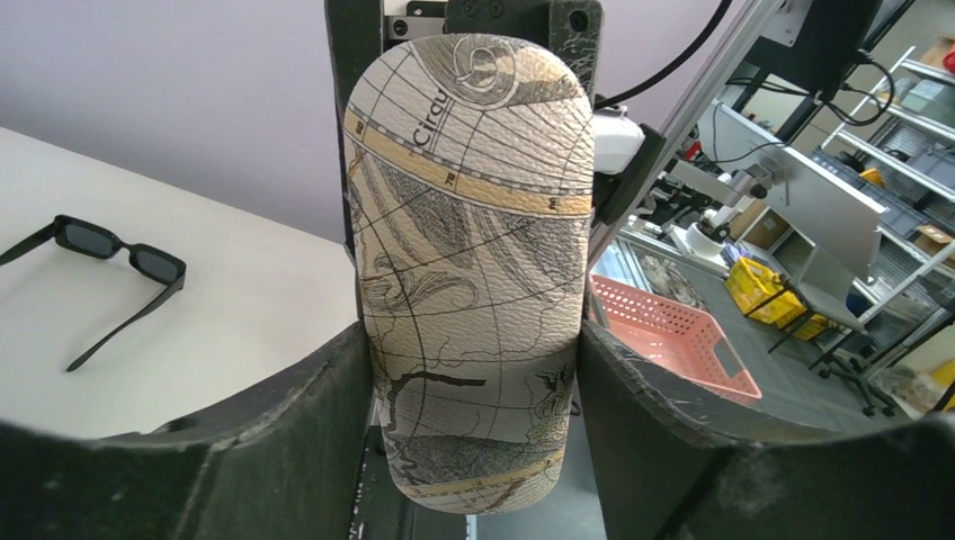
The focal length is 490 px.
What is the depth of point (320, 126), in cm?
73.1
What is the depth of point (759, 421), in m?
0.073
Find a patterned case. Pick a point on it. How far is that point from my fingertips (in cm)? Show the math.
Where the fingertips would meet: at (474, 330), depth ~ 14.9 cm
Patterned case: at (469, 137), depth ~ 10.8 cm
Ahead = object depth - fingertip depth = 10.8 - 14.9 = -4.1 cm
Right of the fingertips ~ -0.1 cm
Down from the fingertips ~ -4.7 cm
Total distance = sqrt(ahead**2 + right**2 + down**2) = sqrt((-4.1)**2 + (-0.1)**2 + (-4.7)**2) = 6.2 cm
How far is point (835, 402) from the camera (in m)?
3.350
